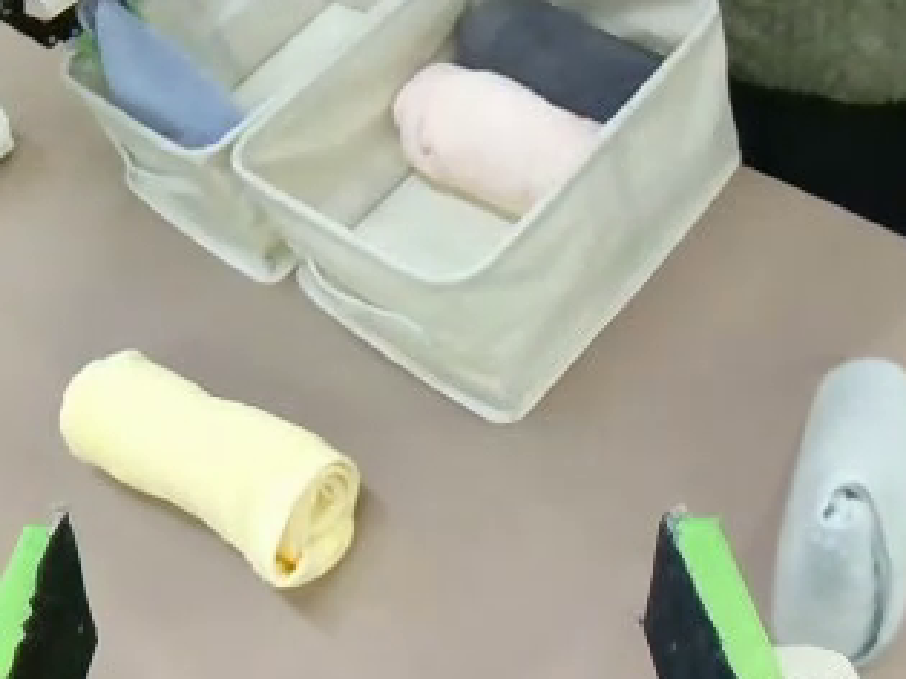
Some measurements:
- the yellow roll width: 7.5 centimeters
- distance camera to the yellow roll: 57.4 centimeters
